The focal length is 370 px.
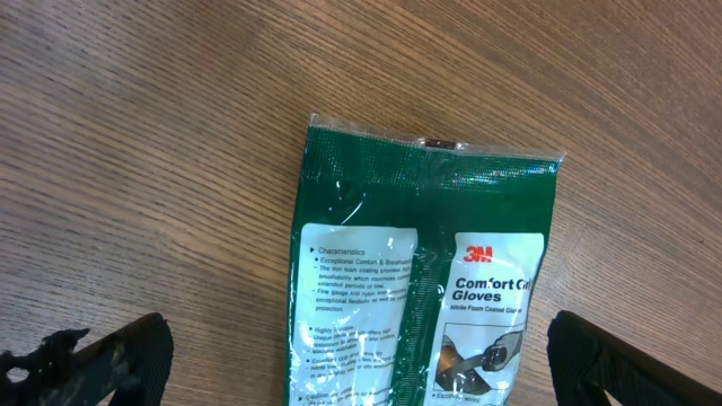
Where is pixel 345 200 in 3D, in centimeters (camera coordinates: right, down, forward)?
(-0.6, -0.2, 15.5)

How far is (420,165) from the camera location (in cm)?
16.1

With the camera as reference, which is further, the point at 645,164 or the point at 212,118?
the point at 645,164

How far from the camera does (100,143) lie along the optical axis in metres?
0.14

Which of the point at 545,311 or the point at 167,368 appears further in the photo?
the point at 545,311

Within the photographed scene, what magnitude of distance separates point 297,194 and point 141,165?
6.1 centimetres

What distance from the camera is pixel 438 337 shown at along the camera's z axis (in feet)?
0.59

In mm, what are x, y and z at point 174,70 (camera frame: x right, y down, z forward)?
(-72, -51, 140)

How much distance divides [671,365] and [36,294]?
37.2 centimetres

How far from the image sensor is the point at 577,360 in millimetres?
81

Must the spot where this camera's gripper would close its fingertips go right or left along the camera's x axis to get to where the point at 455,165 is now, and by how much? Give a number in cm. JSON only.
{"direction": "right", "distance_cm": 4.4}

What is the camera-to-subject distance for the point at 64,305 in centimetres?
14.4

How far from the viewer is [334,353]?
16.5 cm

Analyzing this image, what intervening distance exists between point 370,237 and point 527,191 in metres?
0.09

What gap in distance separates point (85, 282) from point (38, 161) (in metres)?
0.05

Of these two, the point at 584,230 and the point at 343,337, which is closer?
the point at 343,337

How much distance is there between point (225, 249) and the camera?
0.16m

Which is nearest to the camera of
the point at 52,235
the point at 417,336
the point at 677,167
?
the point at 52,235

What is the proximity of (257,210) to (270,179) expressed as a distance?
1.4cm

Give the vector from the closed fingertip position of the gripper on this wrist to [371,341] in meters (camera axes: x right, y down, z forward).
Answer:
(0.006, 0.030, 0.074)

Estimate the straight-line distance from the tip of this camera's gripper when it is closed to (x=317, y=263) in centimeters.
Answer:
6.3

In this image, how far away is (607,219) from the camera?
0.701 feet

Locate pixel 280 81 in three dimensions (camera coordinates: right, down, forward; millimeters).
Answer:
(-33, -51, 151)

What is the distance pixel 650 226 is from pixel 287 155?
22.4 cm

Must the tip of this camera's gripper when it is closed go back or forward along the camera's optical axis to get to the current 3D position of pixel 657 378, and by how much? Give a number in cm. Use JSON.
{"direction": "back", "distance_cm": 3.0}

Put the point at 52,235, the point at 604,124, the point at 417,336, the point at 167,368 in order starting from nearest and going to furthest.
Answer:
the point at 167,368 → the point at 52,235 → the point at 417,336 → the point at 604,124

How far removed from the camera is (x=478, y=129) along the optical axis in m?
0.18
